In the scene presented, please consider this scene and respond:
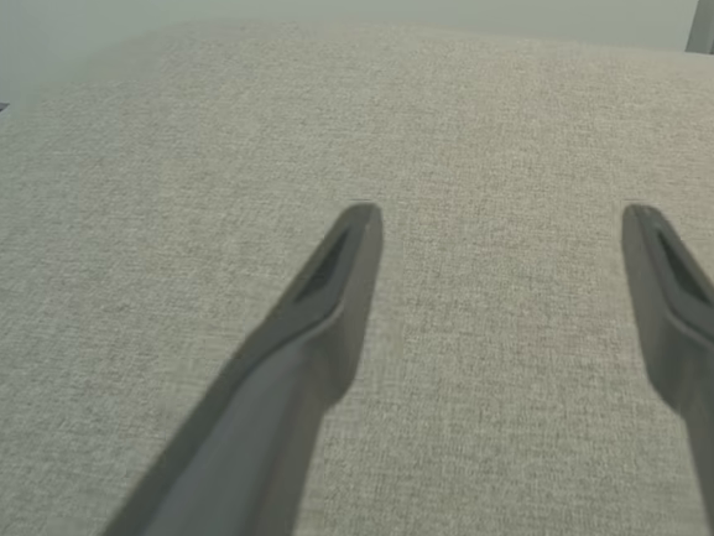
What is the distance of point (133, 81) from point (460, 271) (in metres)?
0.258

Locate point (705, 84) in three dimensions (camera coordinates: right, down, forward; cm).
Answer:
(21.6, -11.3, 33.5)

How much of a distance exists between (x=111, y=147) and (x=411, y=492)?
0.769 feet

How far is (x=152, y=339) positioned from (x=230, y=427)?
16.6 cm

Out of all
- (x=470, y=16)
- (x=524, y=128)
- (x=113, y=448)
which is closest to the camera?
(x=113, y=448)

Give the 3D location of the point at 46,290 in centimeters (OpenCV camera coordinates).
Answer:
(-11.4, 0.7, 25.4)

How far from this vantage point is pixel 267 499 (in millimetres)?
73

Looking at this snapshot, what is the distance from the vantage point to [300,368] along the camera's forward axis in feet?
0.263

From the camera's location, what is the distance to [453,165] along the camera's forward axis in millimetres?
283

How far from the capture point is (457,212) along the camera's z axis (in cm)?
25.9

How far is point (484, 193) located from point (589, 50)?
0.198 m

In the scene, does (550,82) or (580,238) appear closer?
(580,238)

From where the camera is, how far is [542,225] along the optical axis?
0.809ft

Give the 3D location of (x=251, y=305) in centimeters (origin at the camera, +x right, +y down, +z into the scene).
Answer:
(-3.6, 1.2, 23.5)

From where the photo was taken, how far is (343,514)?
7.14 inches

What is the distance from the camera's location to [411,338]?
0.216 metres

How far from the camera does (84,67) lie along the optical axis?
0.425m

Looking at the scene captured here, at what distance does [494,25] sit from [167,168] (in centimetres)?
52.5

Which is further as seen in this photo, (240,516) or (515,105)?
(515,105)

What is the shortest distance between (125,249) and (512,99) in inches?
8.12

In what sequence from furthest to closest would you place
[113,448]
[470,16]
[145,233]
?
[470,16] > [145,233] > [113,448]

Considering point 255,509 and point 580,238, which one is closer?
point 255,509

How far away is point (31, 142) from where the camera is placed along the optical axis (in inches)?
13.53
